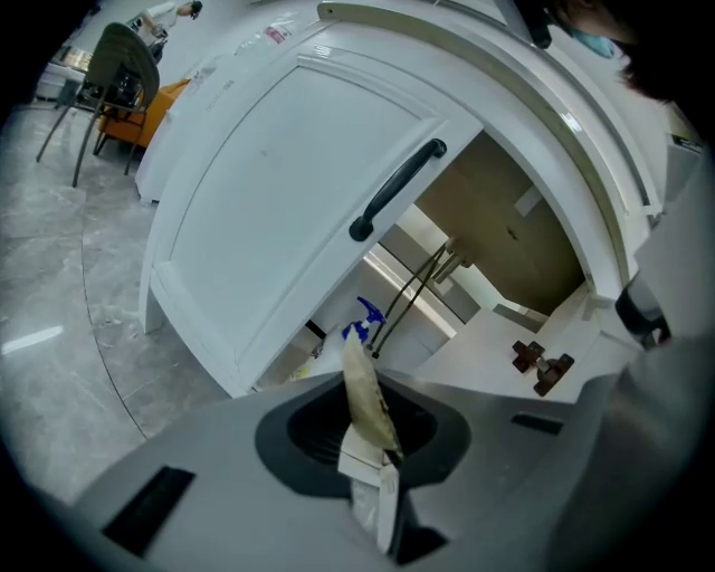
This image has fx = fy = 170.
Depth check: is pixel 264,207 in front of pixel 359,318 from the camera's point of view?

Yes

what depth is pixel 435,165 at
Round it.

0.13 meters

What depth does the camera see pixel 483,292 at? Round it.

0.54 meters

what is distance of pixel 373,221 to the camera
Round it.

0.14 meters

